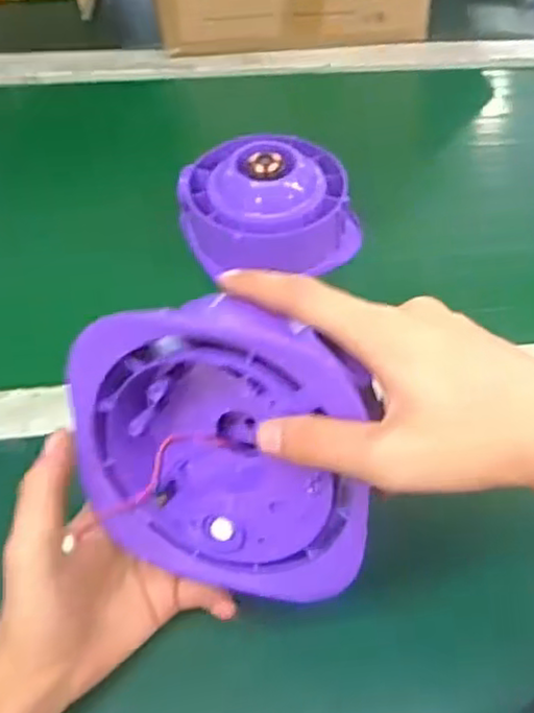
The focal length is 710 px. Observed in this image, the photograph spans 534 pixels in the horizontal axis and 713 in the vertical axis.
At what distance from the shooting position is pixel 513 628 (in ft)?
1.185

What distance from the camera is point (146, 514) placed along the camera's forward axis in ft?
1.169

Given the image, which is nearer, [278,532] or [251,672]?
[278,532]

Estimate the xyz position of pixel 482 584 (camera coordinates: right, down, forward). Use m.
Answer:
(0.119, 0.125, 0.373)

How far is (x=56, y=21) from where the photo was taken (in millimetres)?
940

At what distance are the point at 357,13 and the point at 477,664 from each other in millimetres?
654

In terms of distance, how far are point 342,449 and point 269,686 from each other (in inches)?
6.67

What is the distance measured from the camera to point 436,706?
14.11 inches

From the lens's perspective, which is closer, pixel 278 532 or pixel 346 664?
pixel 278 532

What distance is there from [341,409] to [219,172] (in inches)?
13.89

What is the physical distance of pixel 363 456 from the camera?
26.1 cm

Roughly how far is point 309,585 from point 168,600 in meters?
0.098

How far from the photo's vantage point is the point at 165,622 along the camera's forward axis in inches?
15.38

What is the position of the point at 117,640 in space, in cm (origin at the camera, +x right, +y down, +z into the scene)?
(-7.3, 14.5, 37.5)

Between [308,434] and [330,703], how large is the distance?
173mm

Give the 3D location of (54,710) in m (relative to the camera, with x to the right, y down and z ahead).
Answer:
(-0.098, 0.170, 0.357)

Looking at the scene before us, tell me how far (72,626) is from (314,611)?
0.393 ft

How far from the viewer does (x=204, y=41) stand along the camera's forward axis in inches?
30.04

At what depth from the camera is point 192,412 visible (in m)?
0.349

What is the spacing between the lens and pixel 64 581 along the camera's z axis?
1.127 ft
